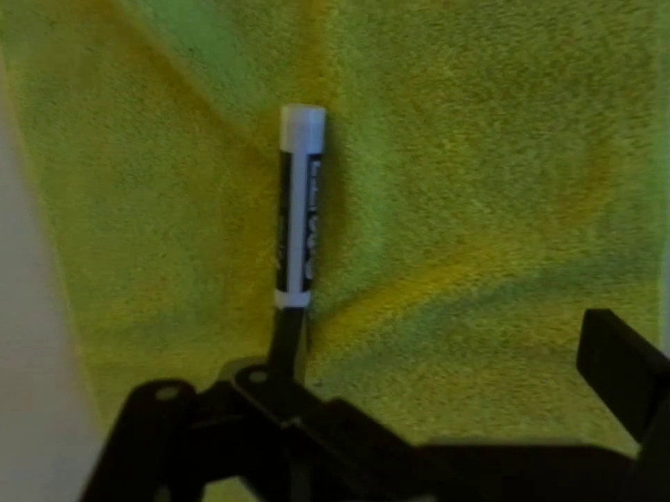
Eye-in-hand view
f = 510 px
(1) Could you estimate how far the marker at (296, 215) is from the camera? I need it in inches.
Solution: Around 9.0 in.
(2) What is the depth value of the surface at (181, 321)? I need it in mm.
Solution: Around 295 mm.
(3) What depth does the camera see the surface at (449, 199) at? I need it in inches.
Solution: Around 8.6 in.
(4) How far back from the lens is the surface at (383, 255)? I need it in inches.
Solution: Around 9.4 in.
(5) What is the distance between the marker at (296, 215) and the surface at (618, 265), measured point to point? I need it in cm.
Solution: Around 13.6 cm.
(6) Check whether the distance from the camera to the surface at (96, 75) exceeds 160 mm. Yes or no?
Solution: Yes.
